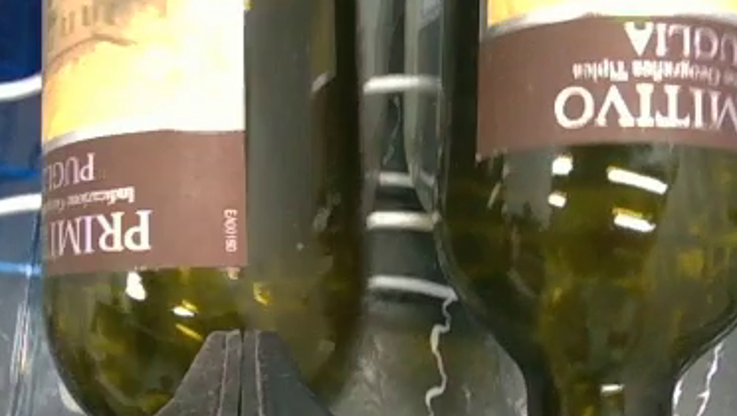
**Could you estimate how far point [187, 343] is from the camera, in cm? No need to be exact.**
17 centimetres

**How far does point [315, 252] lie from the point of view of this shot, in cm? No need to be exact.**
18 centimetres

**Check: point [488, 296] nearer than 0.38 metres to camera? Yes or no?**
yes

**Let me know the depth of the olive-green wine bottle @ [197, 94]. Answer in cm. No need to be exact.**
17 centimetres

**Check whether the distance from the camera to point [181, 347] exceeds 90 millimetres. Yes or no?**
yes

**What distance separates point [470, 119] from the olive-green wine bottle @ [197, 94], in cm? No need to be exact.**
6 centimetres

